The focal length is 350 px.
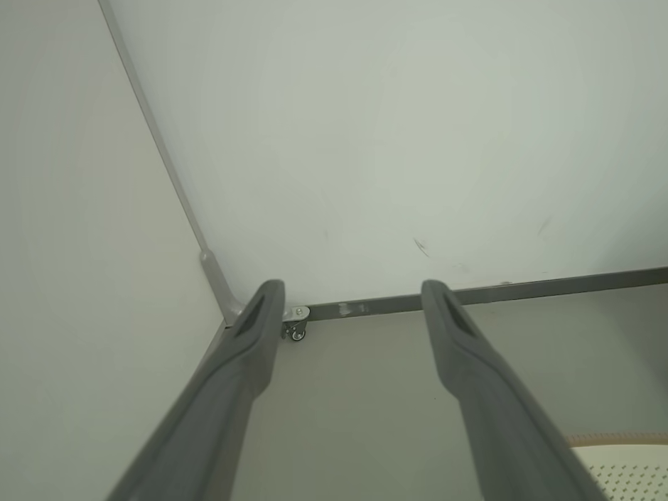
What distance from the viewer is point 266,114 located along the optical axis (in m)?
0.646

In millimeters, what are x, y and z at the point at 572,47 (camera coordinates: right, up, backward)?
(399, 342, -535)

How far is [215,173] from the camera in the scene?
0.713 metres

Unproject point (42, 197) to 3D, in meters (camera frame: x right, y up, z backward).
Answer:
(-0.359, 0.066, -0.441)

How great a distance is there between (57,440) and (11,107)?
39.8 cm

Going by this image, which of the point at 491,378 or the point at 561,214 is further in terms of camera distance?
the point at 561,214

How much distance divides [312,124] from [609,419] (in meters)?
0.716

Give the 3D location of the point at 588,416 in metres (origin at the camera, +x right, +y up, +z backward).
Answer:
(0.418, -0.274, -0.538)

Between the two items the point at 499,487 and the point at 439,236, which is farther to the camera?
the point at 439,236

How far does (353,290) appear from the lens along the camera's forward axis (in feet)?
2.742

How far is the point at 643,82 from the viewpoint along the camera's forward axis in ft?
1.796

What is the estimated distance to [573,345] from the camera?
2.164 ft

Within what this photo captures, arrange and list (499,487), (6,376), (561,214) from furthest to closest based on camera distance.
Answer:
(561,214) > (6,376) > (499,487)

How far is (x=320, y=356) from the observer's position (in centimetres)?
77.9

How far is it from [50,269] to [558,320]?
2.921 feet

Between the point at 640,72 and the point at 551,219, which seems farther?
the point at 551,219

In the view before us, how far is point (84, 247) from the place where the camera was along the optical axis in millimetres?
497

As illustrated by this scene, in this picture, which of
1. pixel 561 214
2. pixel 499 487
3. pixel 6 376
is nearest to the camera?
pixel 499 487

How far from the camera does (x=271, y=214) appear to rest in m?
0.751

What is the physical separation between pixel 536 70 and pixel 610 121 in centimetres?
17.8

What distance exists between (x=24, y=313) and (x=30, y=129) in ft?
0.724

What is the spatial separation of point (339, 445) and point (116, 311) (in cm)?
41.5

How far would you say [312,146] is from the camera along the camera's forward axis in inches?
26.31
